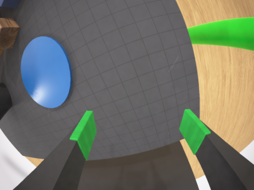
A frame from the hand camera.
Seen from the camera, the coaster at x=46, y=72 lies at a depth of 10.0 cm.
Between pixel x=20, y=73 and pixel x=84, y=167, the object deeper in the scene is pixel x=84, y=167.
Pixel x=170, y=50 lies at roughly 9.5 cm from the camera.
The range from the camera to pixel x=239, y=117 is 117.0 cm.
Pixel x=182, y=176 sits 24.2 cm from the camera.
The image puts pixel x=80, y=14 at a depth of 7.9 cm.
Looking through the camera, pixel x=127, y=49 is about 9.6 cm away.
